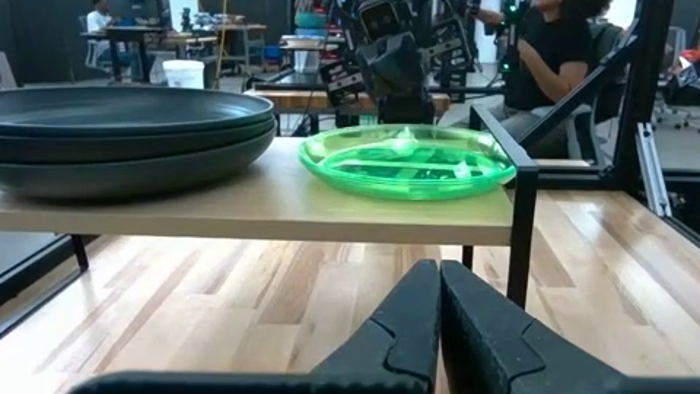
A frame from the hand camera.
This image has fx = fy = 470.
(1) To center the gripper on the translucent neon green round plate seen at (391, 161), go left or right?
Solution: It's left for the translucent neon green round plate seen at (391, 161).
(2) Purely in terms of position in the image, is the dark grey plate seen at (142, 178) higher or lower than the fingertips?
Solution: In the image, the dark grey plate seen at (142, 178) appears higher than the fingertips.
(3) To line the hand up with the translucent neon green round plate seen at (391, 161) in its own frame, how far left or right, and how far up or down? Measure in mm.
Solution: The alignment correction needed for the translucent neon green round plate seen at (391, 161) in the tool frame is 17 mm left and 37 mm down.
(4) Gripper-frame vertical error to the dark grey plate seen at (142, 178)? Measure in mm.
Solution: The up/down move of the end effector in its own frame that lines it up with the dark grey plate seen at (142, 178) is 20 mm down.
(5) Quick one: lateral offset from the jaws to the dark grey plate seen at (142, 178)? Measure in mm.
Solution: It's 150 mm left.
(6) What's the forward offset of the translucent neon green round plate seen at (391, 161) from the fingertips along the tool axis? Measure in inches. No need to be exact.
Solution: That'd be 10 in.
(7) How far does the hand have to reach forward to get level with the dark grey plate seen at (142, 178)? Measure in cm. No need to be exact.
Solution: The dark grey plate seen at (142, 178): 15 cm.
